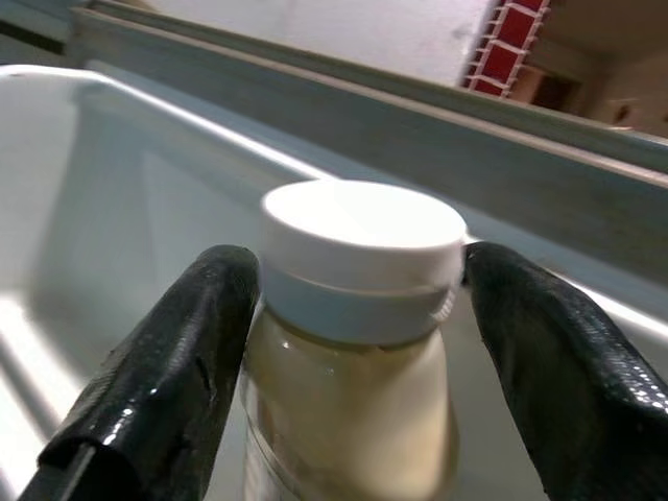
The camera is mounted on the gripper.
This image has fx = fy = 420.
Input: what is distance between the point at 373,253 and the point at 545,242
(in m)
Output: approx 0.087 m
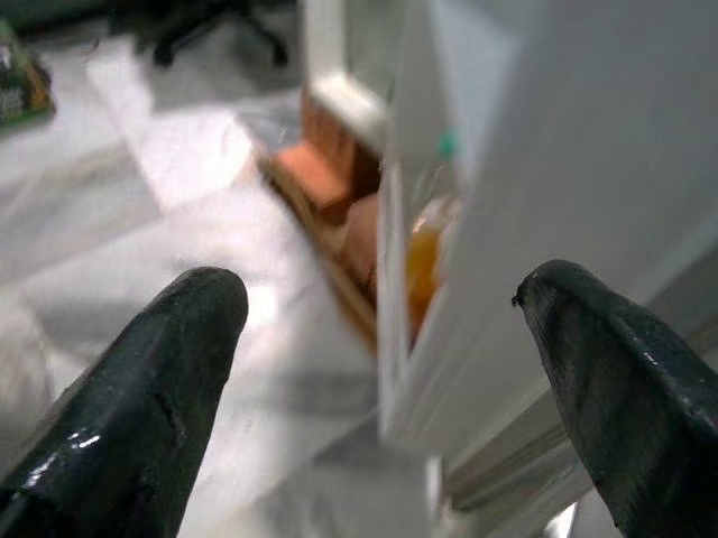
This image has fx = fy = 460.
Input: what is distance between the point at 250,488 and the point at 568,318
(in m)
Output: approx 0.727 m
